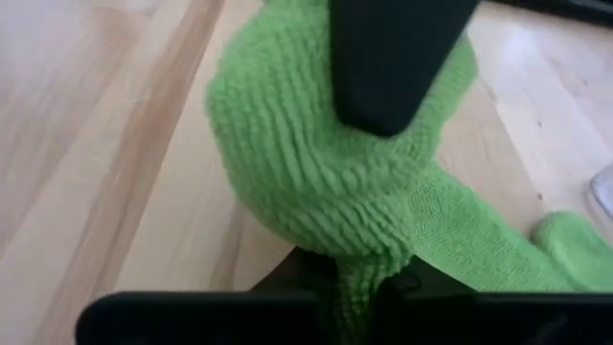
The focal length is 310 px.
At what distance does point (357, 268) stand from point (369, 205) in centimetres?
1.5

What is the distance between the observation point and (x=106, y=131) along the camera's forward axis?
16.7 cm

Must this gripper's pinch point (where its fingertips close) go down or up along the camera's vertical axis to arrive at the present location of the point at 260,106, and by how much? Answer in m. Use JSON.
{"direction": "up", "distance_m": 0.033}

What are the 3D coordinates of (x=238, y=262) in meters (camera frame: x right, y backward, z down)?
(-0.032, -0.141, 0.040)

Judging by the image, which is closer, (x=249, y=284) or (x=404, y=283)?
(x=404, y=283)

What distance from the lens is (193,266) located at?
136 mm

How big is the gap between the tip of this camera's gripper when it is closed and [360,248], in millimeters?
39

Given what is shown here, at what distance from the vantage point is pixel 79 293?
0.399 feet

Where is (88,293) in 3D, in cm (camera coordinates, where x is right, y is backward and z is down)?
(-8.7, -12.2, 4.7)

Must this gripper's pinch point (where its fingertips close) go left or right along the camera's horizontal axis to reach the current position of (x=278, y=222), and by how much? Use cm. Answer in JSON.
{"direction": "left", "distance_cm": 1.7}

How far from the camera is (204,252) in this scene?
0.462 feet

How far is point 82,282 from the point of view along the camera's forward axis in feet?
0.407

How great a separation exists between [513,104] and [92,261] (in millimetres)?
316

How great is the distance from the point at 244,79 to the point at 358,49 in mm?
27

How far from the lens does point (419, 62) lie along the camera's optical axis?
0.171 feet

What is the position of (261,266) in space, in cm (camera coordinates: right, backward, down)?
(-2.1, -14.2, 4.2)

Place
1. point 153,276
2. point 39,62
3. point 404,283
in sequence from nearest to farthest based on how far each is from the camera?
point 404,283 < point 153,276 < point 39,62

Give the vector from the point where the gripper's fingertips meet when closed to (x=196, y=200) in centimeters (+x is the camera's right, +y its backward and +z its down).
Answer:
(-6.6, -4.6, -0.6)

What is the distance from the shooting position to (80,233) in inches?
5.30

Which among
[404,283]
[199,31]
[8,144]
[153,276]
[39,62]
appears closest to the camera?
[404,283]

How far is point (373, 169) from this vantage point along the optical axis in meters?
0.067

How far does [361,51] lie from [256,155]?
0.100 feet

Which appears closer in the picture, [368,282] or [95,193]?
[368,282]

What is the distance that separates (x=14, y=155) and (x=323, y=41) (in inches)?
6.69

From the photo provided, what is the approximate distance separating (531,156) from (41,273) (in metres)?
0.298

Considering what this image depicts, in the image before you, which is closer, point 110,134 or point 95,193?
point 95,193

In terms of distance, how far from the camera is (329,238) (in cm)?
7.0
